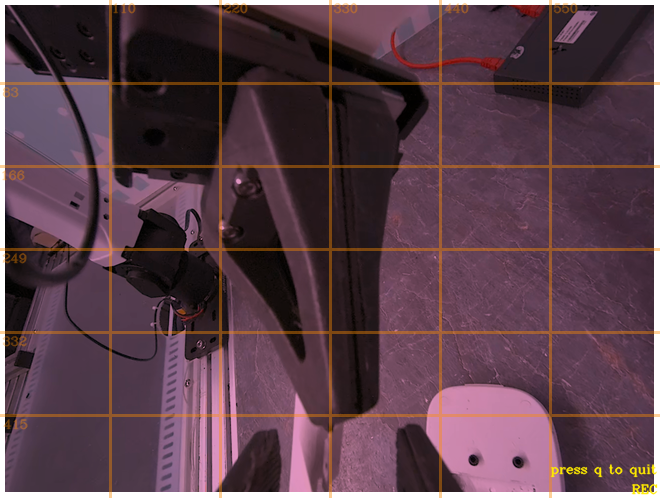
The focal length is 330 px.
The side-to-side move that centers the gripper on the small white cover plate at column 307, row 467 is 0.010 meters left.
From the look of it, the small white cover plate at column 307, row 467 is 0.099 meters from the camera.
